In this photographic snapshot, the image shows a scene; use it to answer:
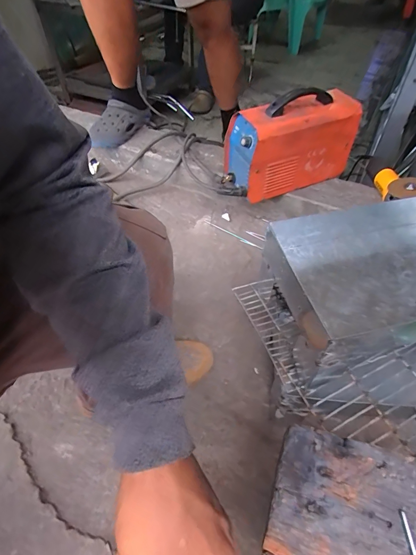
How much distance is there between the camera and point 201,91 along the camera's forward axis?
206.6cm

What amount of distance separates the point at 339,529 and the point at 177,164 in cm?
98.6

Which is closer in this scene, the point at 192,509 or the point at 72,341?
the point at 192,509

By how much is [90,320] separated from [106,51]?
1021 mm

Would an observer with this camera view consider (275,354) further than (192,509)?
Yes

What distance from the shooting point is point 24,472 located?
61.1 cm

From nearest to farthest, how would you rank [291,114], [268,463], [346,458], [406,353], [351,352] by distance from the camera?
[346,458] < [351,352] < [406,353] < [268,463] < [291,114]

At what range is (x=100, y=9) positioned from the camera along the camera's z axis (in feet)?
2.705

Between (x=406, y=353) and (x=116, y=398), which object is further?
(x=406, y=353)

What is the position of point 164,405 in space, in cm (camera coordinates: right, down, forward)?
(-2.7, 8.0, 20.5)

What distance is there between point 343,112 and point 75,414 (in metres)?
0.932

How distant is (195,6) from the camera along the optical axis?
1.010m

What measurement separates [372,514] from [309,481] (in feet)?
0.151

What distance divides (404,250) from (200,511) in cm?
55.3

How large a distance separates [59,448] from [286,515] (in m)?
0.549

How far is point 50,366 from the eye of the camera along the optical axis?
33.6cm

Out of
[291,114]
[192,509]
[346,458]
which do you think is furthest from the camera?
[291,114]

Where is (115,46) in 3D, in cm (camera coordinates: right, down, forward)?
(-26.8, -66.5, 94.6)

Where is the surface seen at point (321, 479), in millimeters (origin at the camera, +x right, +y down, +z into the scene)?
(88, 156, 254)

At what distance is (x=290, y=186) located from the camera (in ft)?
2.985

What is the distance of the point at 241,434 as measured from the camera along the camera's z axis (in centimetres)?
64.4

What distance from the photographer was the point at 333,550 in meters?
0.228

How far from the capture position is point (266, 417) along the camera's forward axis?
662mm
